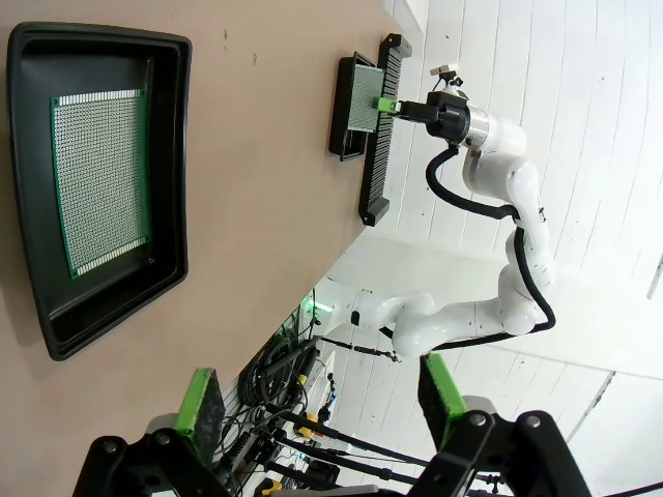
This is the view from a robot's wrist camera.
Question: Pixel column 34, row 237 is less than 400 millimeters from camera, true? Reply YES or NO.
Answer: YES.

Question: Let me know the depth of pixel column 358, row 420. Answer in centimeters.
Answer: 273.6 centimeters.

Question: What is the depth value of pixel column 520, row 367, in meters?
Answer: 2.059 meters.

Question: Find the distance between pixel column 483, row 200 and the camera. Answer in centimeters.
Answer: 189.2 centimeters.

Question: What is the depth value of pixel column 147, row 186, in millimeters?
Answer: 260 millimeters.

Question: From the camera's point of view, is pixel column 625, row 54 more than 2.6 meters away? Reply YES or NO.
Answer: NO.

